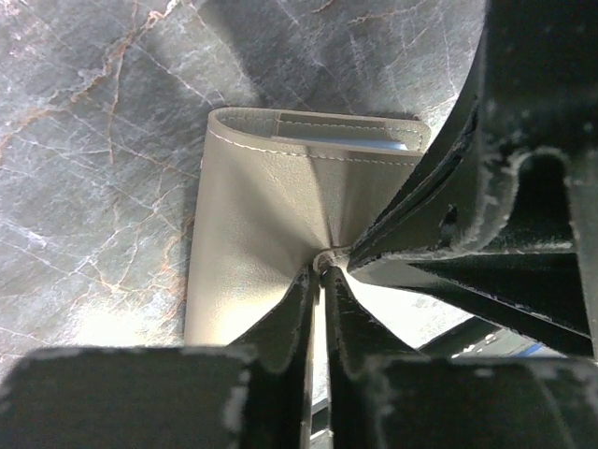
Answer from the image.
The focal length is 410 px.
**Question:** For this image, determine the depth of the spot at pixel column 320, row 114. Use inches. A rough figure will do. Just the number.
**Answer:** 5

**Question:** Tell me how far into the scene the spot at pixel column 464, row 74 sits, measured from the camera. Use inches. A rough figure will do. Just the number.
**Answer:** 5

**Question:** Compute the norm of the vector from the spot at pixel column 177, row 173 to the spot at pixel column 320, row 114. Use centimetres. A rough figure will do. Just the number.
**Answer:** 5

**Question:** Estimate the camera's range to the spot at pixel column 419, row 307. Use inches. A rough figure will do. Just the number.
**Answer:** 9

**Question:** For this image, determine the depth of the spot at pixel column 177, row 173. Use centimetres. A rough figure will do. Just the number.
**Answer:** 13

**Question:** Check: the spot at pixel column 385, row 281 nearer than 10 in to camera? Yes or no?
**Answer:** yes

